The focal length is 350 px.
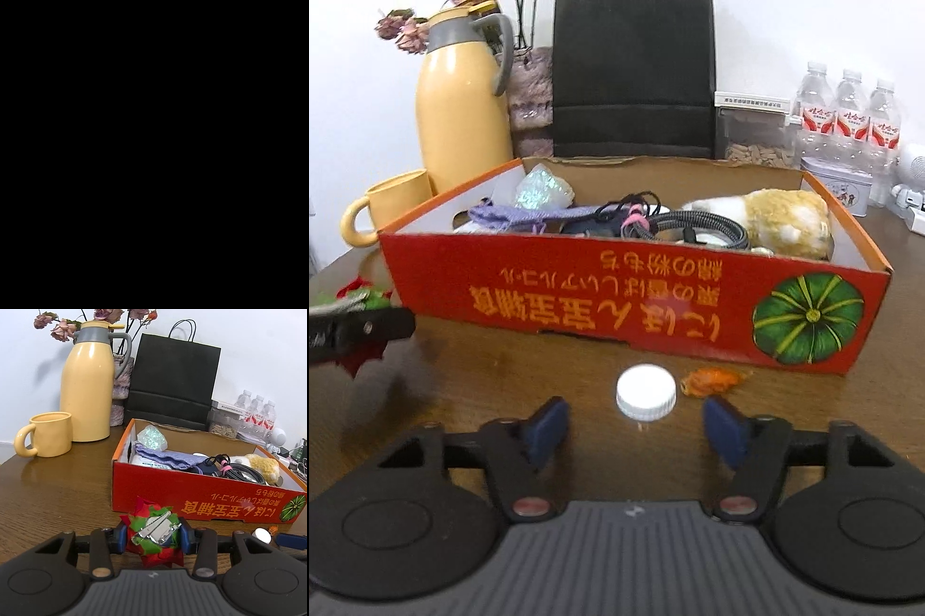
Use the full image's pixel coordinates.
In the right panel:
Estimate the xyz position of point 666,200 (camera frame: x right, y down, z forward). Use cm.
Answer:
(5.3, -11.7, 37.1)

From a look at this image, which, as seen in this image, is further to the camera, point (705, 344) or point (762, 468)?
point (705, 344)

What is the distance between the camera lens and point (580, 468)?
0.470 feet

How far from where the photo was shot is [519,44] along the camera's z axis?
0.447 m

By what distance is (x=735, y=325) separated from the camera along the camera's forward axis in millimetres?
174

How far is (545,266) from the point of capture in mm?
185

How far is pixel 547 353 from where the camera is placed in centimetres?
20.7

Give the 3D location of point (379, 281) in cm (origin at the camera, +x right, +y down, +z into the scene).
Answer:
(-24.9, -2.9, 31.0)

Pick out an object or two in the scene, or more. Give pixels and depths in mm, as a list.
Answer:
- purple pouch (524, 214): 255 mm
- orange wrapped candy (711, 379): 170 mm
- plush toy (784, 215): 221 mm
- white bottle cap (646, 391): 167 mm
- seed jar (756, 142): 430 mm
- box (591, 294): 188 mm

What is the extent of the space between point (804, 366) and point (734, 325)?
0.050 m

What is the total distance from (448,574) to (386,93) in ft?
3.546

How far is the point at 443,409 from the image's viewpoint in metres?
0.173

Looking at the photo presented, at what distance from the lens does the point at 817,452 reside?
7.6cm

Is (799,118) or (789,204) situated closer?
(789,204)

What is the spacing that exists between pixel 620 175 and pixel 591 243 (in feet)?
0.764

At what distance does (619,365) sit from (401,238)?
169mm

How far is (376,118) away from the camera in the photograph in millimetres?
729

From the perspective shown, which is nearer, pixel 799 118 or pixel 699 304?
pixel 699 304
